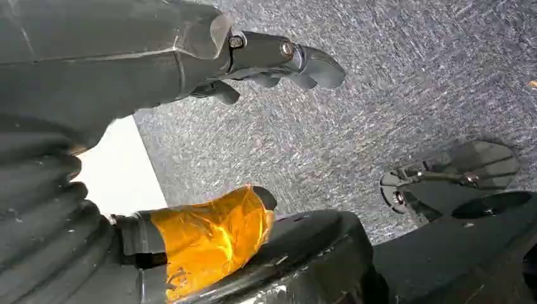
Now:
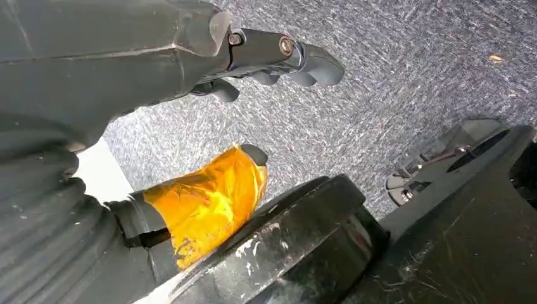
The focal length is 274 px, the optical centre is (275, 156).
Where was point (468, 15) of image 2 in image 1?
[525, 29]
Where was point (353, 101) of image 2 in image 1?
[372, 89]
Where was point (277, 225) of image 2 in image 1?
[283, 287]
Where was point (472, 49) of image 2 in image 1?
[515, 67]
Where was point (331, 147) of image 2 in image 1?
[338, 129]
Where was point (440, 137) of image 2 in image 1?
[448, 150]
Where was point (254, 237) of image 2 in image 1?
[258, 296]
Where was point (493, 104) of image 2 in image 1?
[514, 132]
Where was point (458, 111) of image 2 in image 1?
[475, 129]
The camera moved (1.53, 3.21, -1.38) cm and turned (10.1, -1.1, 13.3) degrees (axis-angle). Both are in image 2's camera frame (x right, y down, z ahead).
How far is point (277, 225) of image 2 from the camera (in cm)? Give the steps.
Match in image 1: (283, 287)
Lens distortion: small
Corrected for the turn = (283, 287) rotated by (-10.1, 1.1, -13.3) degrees = (329, 346)
Parallax in y = 346 − 225 = 121 px
Pixels from centre = 346 − 156 = 190 px
Depth = (focal length × move down − pixels from centre × move ahead) / parallax = (274 × 3.21 − 190 × (-1.38)) / 121 = (879.54 − (-262.2)) / 121 = 1141.74 / 121 = 9.4 cm
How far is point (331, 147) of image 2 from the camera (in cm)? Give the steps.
Match in image 1: (338, 129)
Lens distortion: small
Corrected for the turn = (338, 129) rotated by (-10.1, 1.1, -13.3) degrees = (341, 163)
Parallax in y = 163 − 147 = 16 px
Pixels from centre = 163 − 156 = 7 px
Depth = (focal length × move down − pixels from centre × move ahead) / parallax = (274 × 3.21 − 7 × (-1.38)) / 16 = (879.54 − (-9.66)) / 16 = 889.2 / 16 = 55.6 cm
